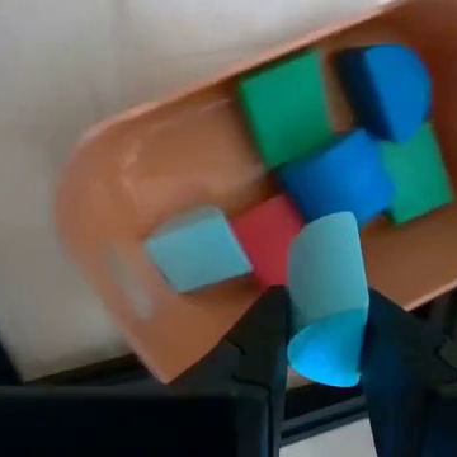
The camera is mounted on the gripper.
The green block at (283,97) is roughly 3.0 centimetres across.
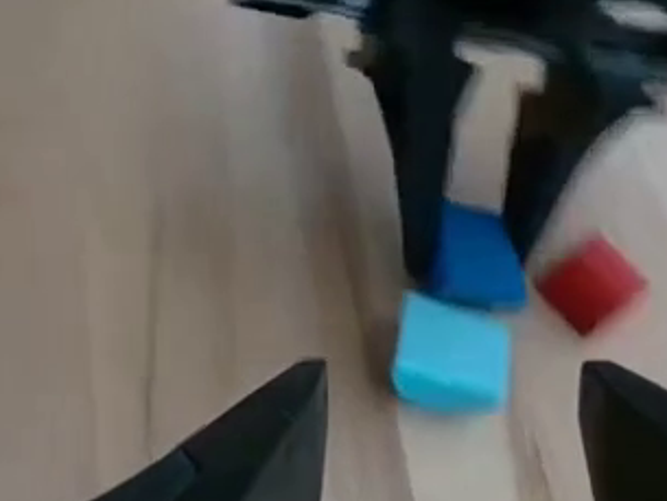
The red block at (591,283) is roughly 3.2 centimetres across.
